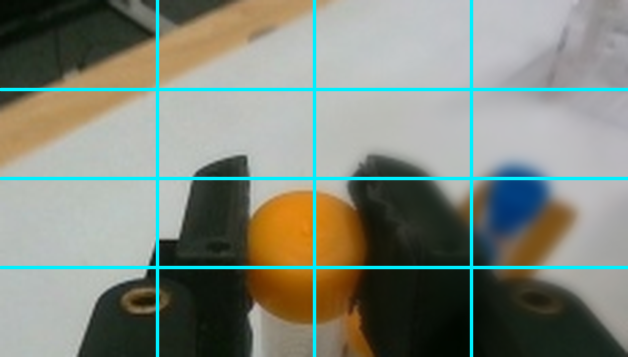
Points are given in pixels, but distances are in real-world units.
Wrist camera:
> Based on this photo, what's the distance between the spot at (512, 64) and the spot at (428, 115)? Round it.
10 centimeters
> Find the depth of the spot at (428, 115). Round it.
42 centimeters
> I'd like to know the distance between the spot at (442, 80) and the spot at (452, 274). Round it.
40 centimeters
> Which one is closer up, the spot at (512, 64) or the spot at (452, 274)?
the spot at (452, 274)
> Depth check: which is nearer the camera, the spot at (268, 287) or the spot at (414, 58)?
the spot at (268, 287)
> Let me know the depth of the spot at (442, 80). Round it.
46 centimeters
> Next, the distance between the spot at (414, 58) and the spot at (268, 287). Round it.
41 centimeters
